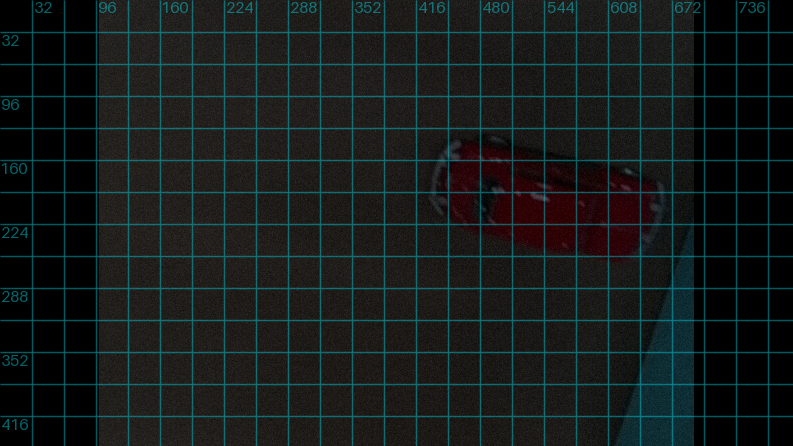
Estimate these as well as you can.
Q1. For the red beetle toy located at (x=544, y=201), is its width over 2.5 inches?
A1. nope

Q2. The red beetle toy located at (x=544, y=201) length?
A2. 4.6 inches

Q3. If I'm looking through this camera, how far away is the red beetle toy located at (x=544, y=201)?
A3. 15.1 inches

